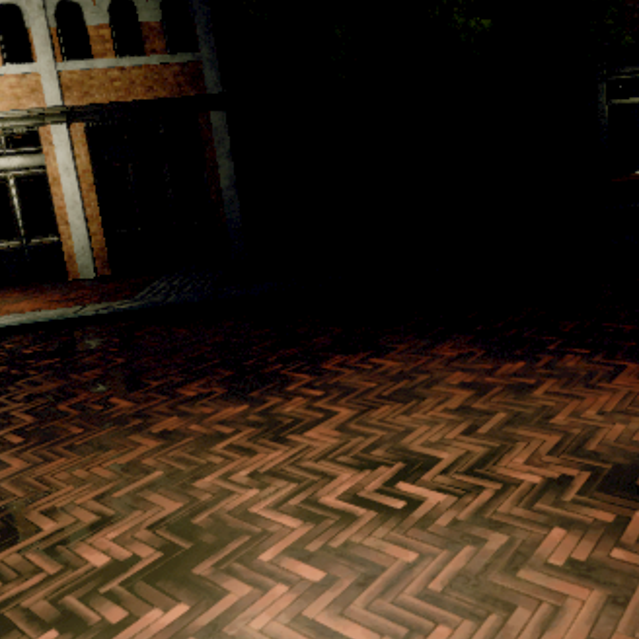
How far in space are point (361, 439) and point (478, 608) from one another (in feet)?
6.41

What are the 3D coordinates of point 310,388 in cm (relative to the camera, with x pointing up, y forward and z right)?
(-61, 596, -2)

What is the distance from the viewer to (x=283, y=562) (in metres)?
3.56

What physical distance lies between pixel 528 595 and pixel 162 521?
7.51 feet

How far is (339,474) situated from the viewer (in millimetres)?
4331

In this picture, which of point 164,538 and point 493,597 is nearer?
point 493,597

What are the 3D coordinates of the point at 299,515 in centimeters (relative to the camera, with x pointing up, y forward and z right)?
(-114, 396, -7)

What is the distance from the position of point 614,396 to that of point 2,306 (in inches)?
409

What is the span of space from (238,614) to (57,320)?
299 inches

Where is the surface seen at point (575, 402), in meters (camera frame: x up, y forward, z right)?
(-0.65, 4.70, 2.03)

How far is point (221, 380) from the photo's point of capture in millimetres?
6588

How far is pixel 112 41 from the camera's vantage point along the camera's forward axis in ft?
41.7

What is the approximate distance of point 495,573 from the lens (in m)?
3.10

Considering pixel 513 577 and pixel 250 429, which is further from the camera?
pixel 250 429

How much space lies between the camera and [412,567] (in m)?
3.28

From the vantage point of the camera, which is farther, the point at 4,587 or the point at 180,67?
the point at 180,67

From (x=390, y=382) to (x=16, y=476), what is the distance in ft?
9.61

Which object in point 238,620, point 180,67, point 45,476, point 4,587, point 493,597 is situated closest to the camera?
point 493,597

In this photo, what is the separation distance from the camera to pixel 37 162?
1351cm

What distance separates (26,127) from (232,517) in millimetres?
11538

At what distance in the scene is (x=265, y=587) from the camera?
11.1ft

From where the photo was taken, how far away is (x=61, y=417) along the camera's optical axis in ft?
20.7

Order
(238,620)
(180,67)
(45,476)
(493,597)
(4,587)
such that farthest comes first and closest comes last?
(180,67) > (45,476) > (4,587) > (238,620) > (493,597)
